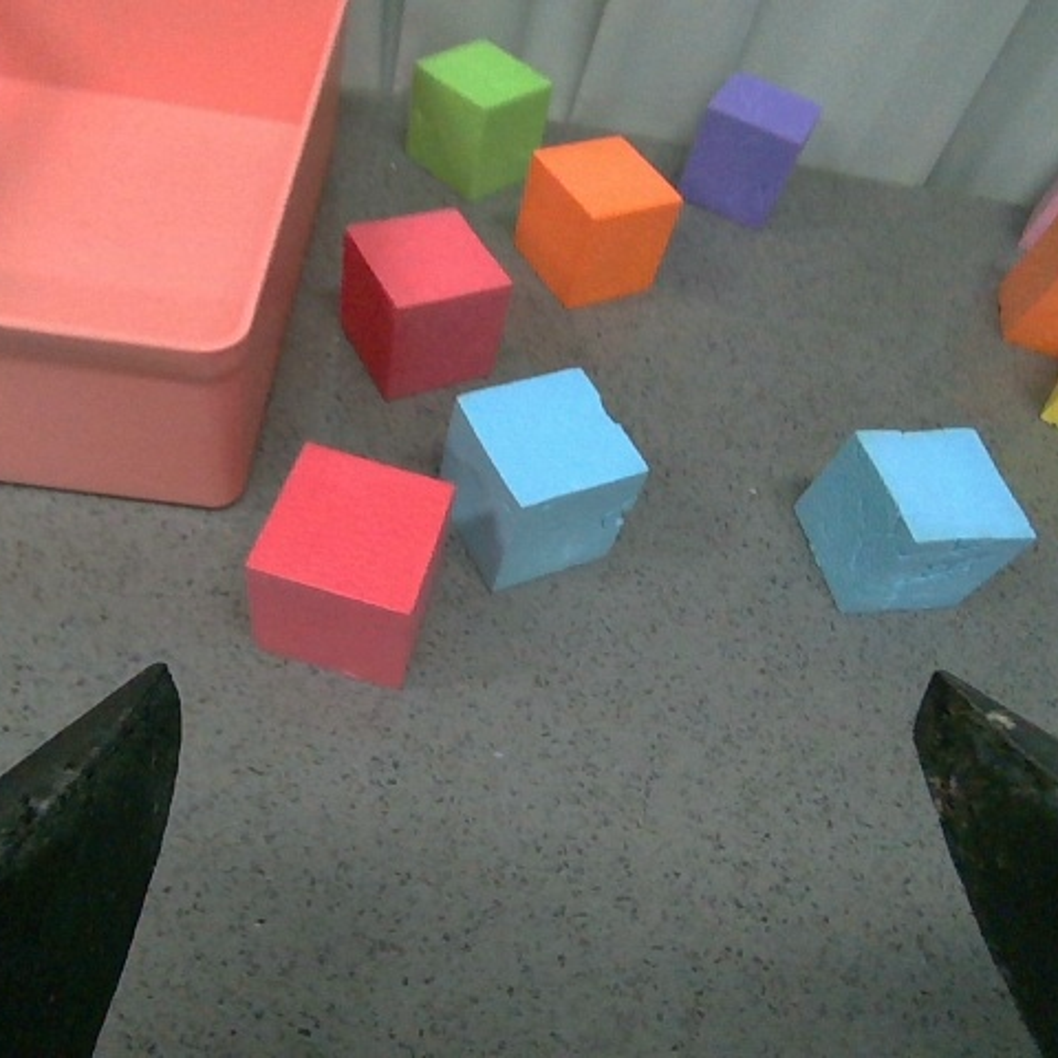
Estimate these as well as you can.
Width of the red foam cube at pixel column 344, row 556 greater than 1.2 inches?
yes
